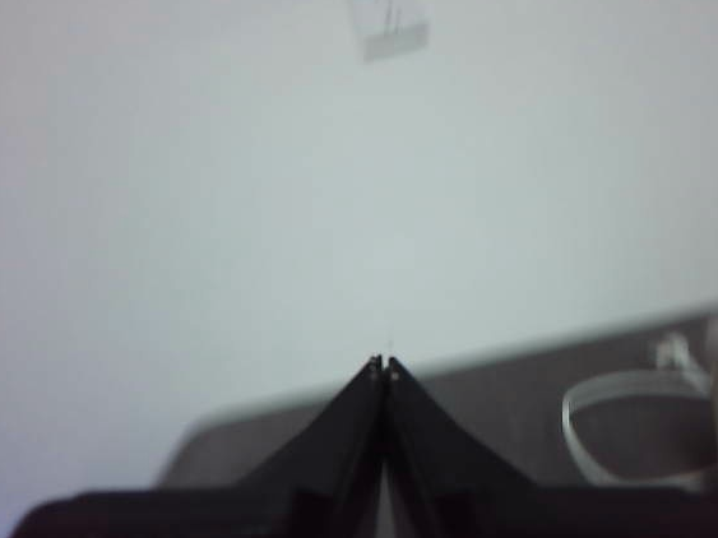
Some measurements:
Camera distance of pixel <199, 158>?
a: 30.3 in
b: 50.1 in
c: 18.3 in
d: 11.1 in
a
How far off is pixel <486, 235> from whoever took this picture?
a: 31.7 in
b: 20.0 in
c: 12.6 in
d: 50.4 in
a
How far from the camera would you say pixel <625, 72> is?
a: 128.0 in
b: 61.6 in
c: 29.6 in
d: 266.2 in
c
